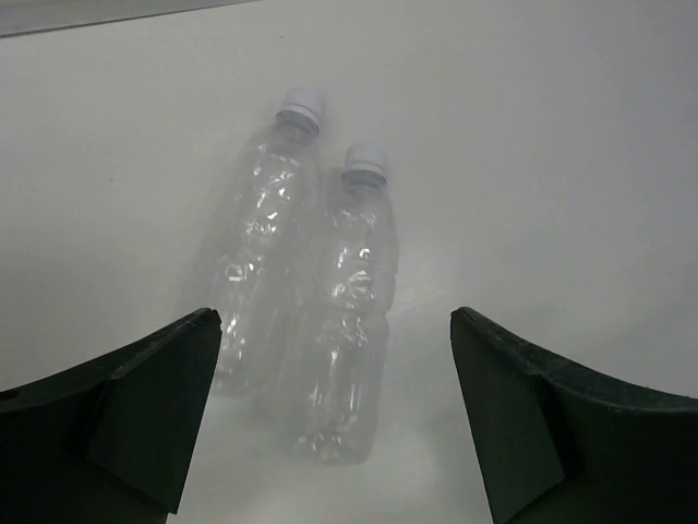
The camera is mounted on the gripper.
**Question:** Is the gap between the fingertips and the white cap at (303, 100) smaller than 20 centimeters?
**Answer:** Nope.

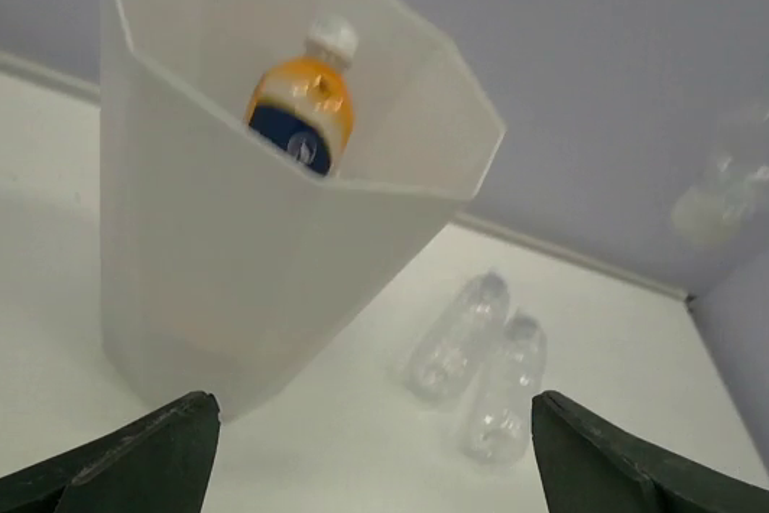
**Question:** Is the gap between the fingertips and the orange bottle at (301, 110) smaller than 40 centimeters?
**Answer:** Yep.

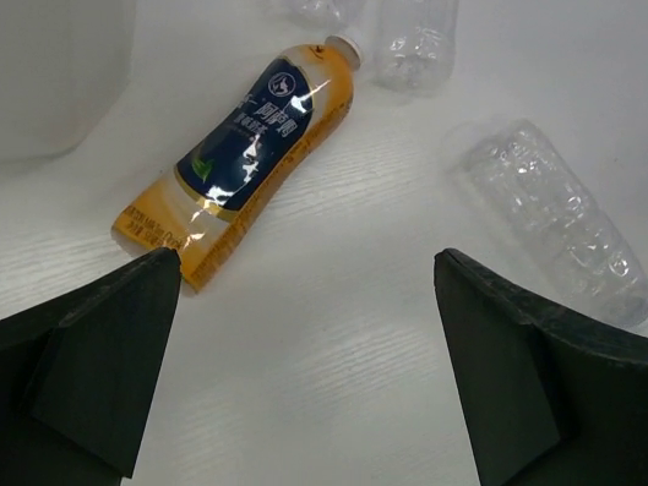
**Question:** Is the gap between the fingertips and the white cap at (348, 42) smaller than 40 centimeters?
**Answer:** Yep.

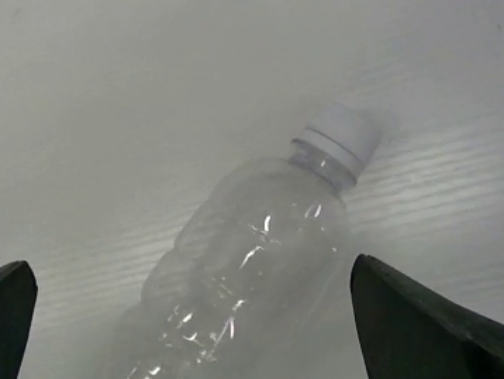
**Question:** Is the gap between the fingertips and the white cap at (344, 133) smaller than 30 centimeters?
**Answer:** Yep.

